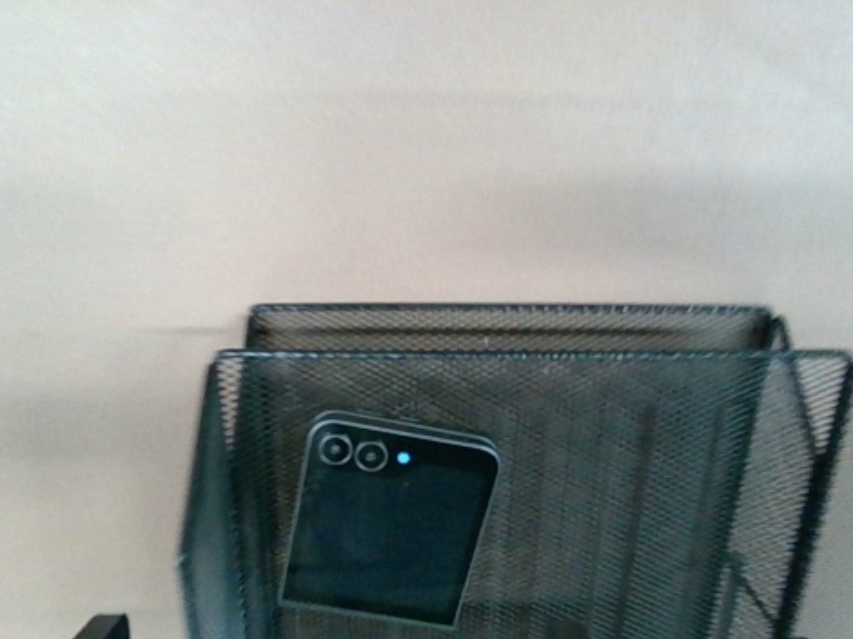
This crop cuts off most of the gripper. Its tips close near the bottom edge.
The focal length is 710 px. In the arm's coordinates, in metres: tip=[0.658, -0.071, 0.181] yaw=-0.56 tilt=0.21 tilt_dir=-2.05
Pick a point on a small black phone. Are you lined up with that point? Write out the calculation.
Small black phone: pixel (387, 520)
Spot straight below the gripper: (353, 458)
Gap right in the picture ≈ 0.012 m
Gap up in the picture ≈ -0.027 m
Picture right, in the arm's axes = (cos(yaw), sin(yaw)) = (cos(-0.56), sin(-0.56)) = (0.847, -0.531)
Picture up, in the arm's axes = (-sin(yaw), cos(yaw)) = (0.531, 0.847)
Move = gap right · picture right + gap up · picture up = 0.012 · (0.847, -0.531) + (-0.027) · (0.531, 0.847) = (-0.004, -0.029) m
Target = tip + move = (0.658, -0.071) + (-0.004, -0.029) = (0.654, -0.100) m
Length of the move = √((-0.004)² + (-0.029)²) = 0.029 m
Lined up (within 0.02 m)? 0.029 ≥ 0.02, so no
